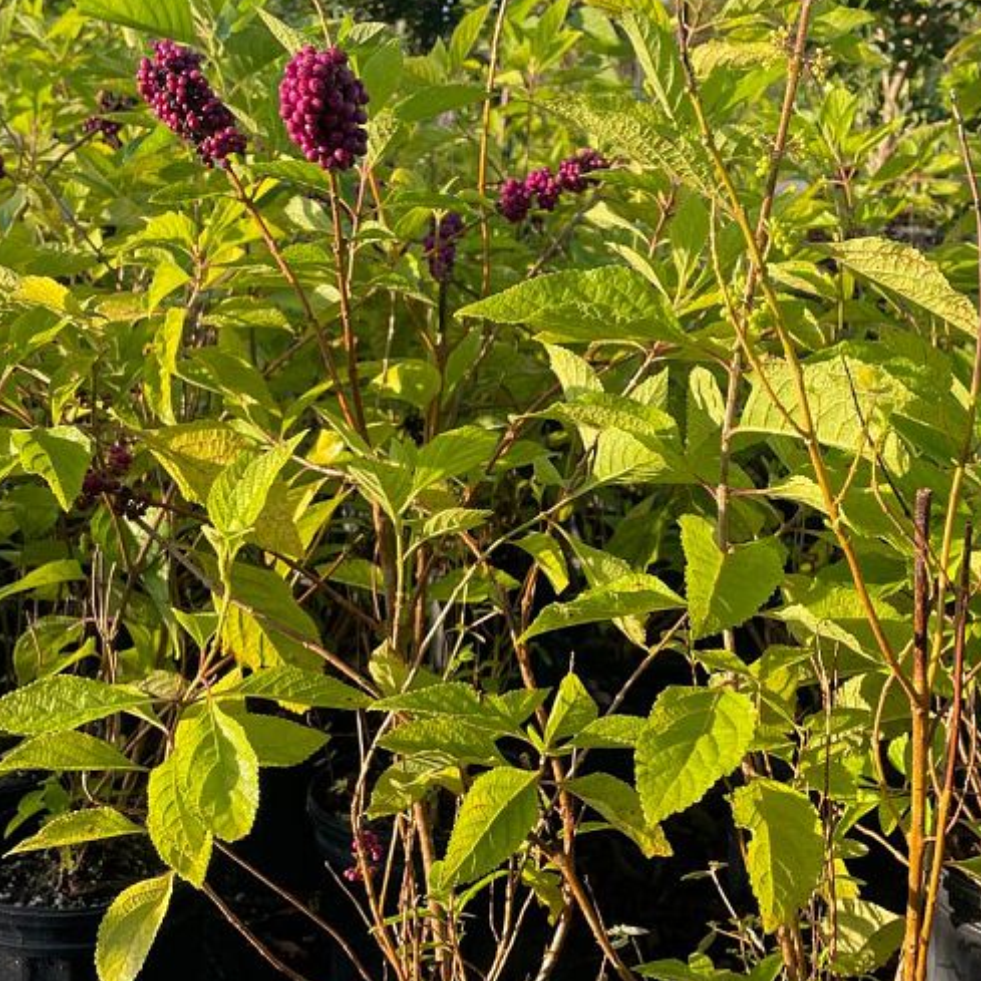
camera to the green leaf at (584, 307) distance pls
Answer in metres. Around 1.228 metres.
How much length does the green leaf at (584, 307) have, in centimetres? It's about 12.8 centimetres long.
